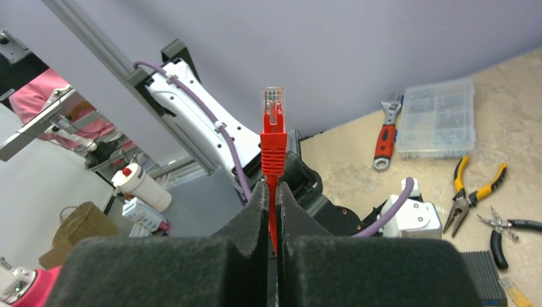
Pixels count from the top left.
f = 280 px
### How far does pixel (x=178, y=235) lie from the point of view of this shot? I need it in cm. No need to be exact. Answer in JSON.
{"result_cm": 77}

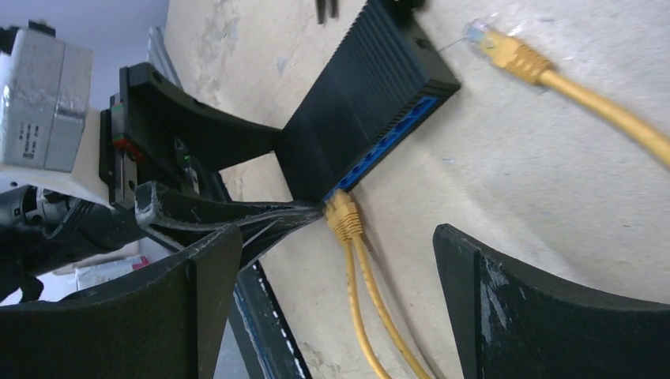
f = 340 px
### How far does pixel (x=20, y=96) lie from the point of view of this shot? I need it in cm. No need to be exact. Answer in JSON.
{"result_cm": 12}

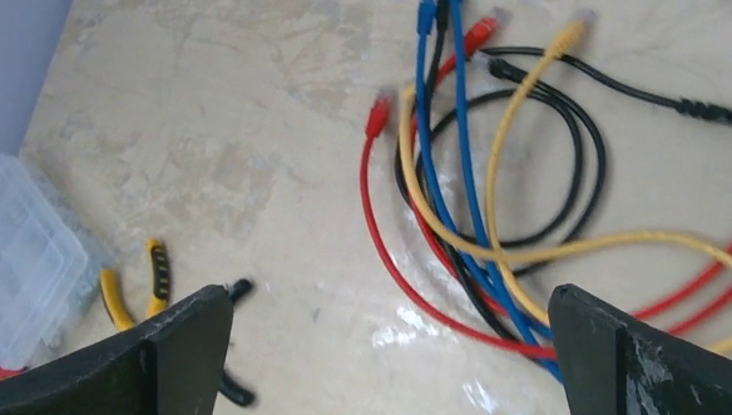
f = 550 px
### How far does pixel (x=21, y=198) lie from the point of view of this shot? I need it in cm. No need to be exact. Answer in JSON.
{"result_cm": 56}

